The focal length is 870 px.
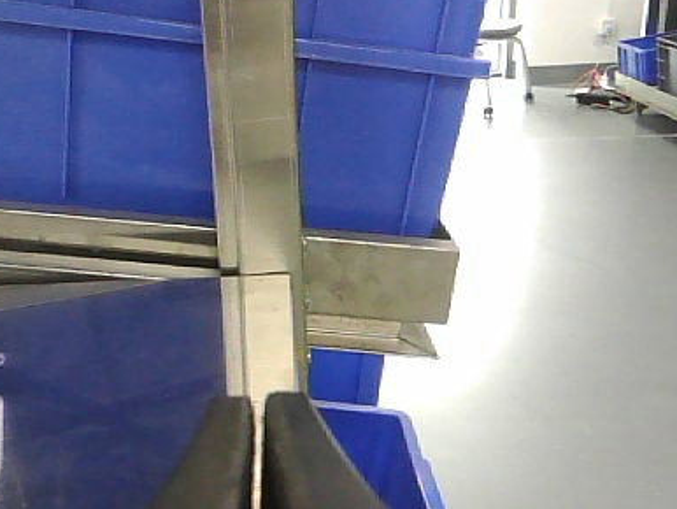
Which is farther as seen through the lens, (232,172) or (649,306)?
(649,306)

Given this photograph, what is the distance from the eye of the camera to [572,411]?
210.0 cm

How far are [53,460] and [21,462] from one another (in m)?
0.016

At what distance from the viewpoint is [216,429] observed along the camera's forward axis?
11.3cm

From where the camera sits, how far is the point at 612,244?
307.2 cm

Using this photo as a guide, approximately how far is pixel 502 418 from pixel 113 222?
1.543m

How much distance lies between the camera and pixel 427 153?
75.8 cm

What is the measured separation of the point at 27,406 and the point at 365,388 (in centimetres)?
93.1

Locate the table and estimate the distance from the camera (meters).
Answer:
(99,429), 0.463 meters

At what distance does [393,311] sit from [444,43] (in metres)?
0.227

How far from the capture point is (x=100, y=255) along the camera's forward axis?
0.688 meters

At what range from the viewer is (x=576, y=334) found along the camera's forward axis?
246.3 cm

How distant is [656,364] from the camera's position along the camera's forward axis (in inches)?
91.10

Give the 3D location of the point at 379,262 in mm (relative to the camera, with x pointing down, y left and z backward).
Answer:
(6, -34, -735)

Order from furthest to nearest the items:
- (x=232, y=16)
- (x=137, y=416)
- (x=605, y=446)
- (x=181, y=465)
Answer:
1. (x=605, y=446)
2. (x=232, y=16)
3. (x=137, y=416)
4. (x=181, y=465)

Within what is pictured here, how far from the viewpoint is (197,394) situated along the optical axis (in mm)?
500

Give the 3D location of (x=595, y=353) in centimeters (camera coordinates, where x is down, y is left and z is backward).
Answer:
(25.8, -66.5, -236.6)

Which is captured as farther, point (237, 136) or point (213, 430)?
point (237, 136)
